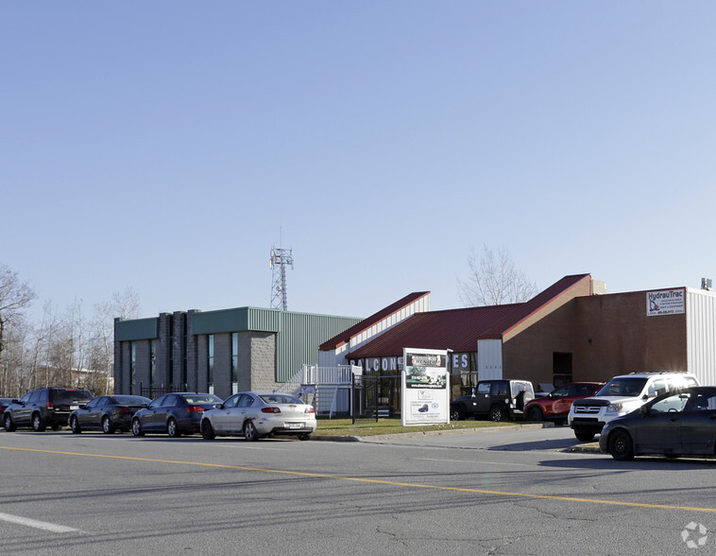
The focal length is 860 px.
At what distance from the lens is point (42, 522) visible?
9289 millimetres

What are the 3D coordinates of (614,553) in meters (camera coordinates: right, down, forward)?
(2.22, 2.38, 7.40)

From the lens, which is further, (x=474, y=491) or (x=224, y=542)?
(x=474, y=491)

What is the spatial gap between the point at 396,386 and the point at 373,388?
1250mm

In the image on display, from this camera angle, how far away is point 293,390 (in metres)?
43.8

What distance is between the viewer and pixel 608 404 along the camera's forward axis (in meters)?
22.0

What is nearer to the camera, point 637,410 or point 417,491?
point 417,491

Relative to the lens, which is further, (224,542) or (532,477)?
(532,477)

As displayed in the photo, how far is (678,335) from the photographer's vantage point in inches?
1479

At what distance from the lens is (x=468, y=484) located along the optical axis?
1240 centimetres

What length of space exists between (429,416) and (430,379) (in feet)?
4.22

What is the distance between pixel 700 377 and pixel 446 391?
13.9m

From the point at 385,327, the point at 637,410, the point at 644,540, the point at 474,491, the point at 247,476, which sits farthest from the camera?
the point at 385,327

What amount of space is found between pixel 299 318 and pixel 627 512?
41.9 m

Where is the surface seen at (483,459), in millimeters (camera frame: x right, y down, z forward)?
(2538, 3669, 17375)

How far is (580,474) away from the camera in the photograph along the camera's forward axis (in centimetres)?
1391

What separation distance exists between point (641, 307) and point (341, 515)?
3213cm

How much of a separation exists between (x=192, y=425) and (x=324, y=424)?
588 cm

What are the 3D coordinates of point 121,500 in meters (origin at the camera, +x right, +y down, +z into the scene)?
(-3.03, 2.84, 10.95)

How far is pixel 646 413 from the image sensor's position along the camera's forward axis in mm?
16750

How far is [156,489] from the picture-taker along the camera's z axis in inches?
476

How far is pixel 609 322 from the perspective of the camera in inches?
1582

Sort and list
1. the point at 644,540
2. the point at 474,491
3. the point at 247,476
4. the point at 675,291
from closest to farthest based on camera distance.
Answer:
the point at 644,540 < the point at 474,491 < the point at 247,476 < the point at 675,291
